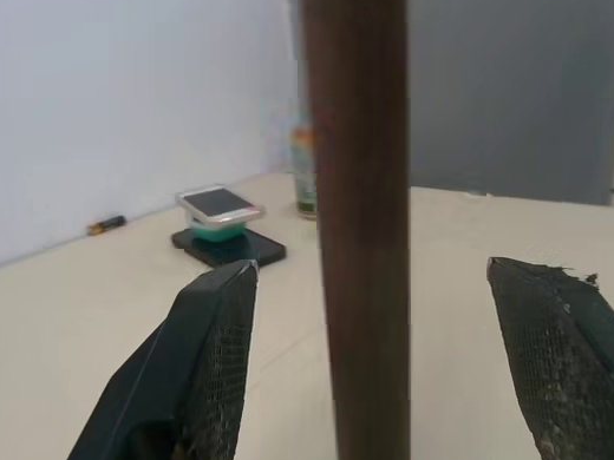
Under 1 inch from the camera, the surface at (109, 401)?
No
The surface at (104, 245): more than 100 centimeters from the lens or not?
No
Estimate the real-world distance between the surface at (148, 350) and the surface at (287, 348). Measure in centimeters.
Around 27.5 centimeters
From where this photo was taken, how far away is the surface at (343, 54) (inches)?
Around 2.1 inches
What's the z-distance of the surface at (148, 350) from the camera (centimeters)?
Around 7.0 centimeters
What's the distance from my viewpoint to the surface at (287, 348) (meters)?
Around 0.337 meters
